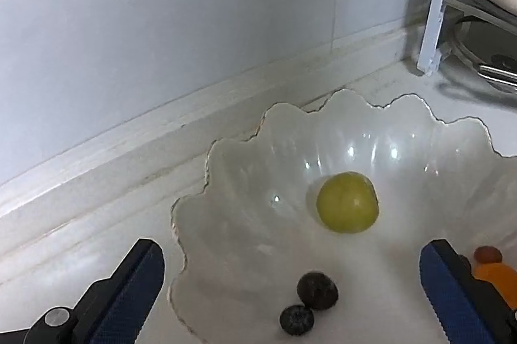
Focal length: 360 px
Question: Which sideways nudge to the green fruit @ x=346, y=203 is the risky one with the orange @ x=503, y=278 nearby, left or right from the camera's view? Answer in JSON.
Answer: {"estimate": "right"}

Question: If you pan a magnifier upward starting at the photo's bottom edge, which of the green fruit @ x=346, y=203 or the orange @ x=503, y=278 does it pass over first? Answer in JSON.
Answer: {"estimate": "the orange"}

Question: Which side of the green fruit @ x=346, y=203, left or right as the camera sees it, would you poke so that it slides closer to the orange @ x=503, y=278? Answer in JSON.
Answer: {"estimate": "left"}

